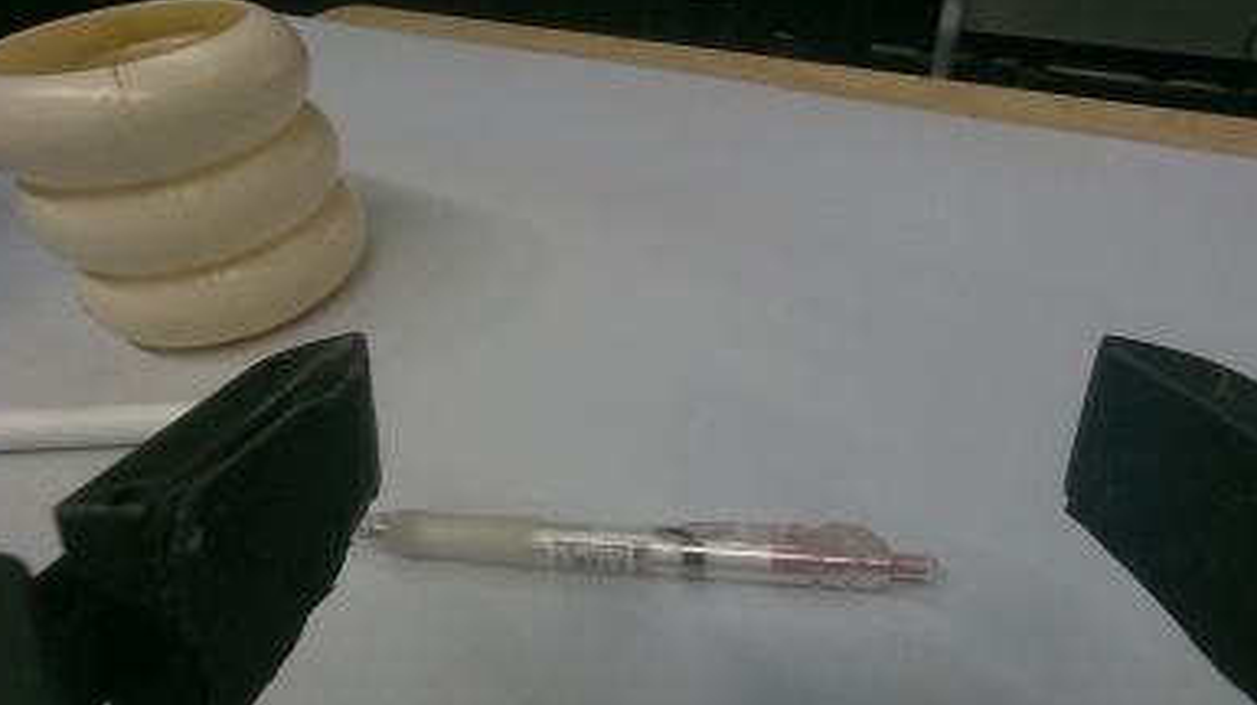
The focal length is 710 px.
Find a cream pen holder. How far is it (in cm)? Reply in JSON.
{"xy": [138, 106], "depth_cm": 20.0}
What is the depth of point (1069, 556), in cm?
17.2
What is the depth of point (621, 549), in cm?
17.3
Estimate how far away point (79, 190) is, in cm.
21.2
